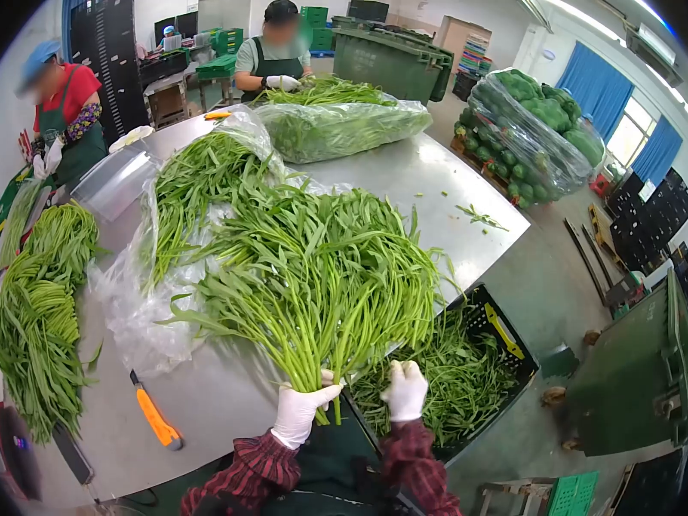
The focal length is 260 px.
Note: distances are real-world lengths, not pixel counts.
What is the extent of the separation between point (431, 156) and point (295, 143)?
573mm

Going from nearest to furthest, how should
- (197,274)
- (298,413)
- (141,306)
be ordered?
(298,413), (141,306), (197,274)

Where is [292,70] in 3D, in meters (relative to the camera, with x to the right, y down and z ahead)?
(-0.288, -1.057, 1.186)

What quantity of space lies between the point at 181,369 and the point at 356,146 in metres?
0.839

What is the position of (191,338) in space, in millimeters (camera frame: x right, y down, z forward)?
(-299, 154, 438)

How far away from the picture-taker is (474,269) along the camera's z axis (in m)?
0.694

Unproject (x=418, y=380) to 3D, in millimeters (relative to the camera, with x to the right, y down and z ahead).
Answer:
(123, 201, 389)

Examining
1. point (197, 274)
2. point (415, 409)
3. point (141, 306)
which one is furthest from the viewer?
point (197, 274)

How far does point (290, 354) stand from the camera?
0.357 metres

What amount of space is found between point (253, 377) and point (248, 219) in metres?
0.359

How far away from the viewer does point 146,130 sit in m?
1.246

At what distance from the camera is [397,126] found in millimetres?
877

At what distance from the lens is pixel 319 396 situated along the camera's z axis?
13.35 inches

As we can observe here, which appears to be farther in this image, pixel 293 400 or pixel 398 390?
pixel 398 390

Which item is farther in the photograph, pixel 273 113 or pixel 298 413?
pixel 273 113

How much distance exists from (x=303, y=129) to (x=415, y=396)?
2.479 ft

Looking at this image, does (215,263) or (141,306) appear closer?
(141,306)

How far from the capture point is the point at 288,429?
299 mm

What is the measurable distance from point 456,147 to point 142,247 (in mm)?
3105

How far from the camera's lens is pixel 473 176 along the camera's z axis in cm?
97.9

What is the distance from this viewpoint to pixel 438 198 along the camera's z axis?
834 mm

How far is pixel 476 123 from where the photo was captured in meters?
2.292

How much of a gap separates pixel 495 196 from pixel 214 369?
1.113m
